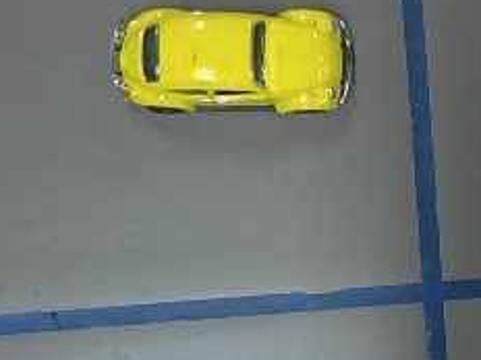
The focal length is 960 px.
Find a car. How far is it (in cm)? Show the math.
Pixel: (233, 63)
Edges: (115, 61), (351, 61)
Apparent span = 351 - 115 = 236 px
Actual span ≈ 11.3 cm
Depth = focal length · actual span / apparent span = 960 · 11.3 / 236 = 46.0 cm
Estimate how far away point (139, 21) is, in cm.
45.4
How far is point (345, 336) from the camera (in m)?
0.483
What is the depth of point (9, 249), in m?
0.481
